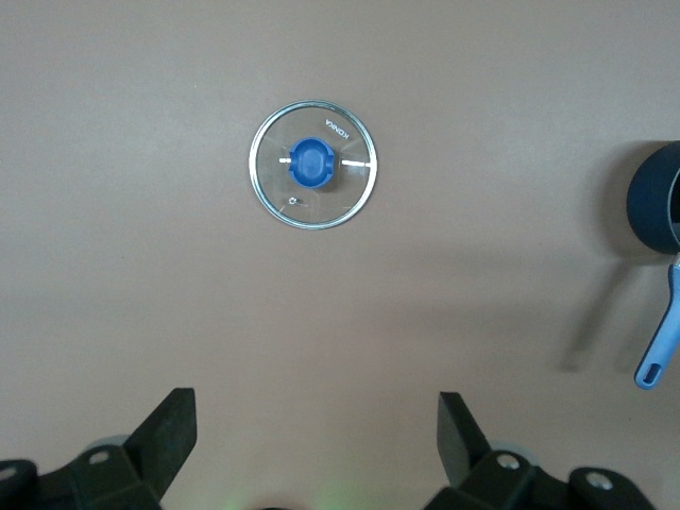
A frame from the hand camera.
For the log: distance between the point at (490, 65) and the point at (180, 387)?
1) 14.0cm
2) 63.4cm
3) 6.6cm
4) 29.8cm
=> 2
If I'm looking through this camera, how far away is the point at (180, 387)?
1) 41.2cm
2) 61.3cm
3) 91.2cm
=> 2
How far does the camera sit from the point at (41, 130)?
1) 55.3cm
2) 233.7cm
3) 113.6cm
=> 1
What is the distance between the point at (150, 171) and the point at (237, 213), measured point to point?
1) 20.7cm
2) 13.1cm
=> 2
